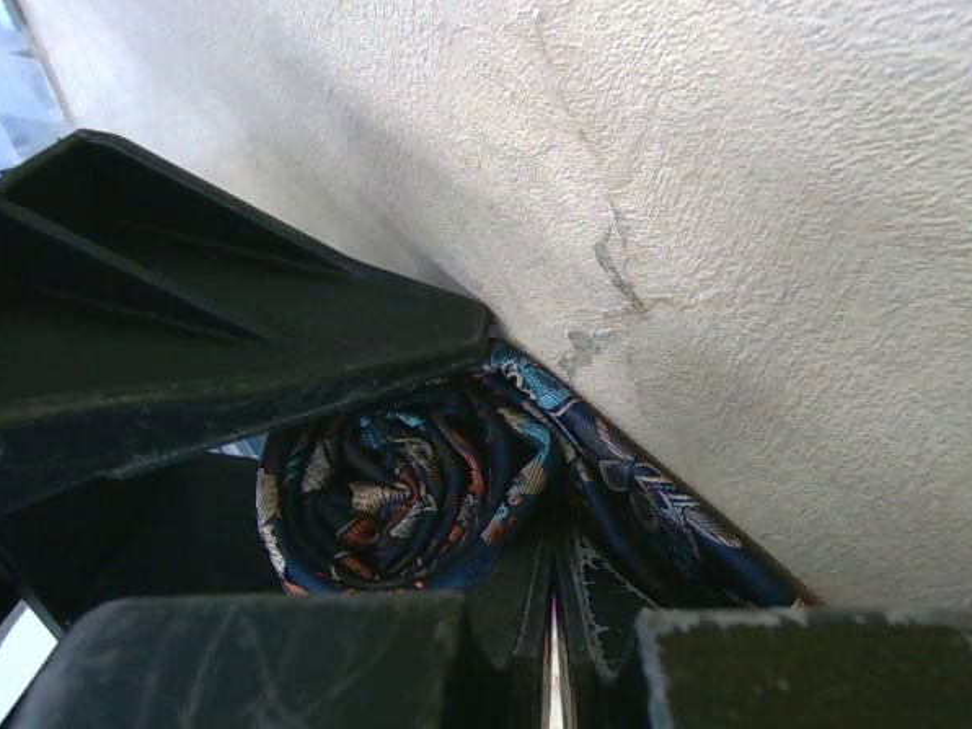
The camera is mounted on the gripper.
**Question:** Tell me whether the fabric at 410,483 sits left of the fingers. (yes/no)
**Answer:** Yes.

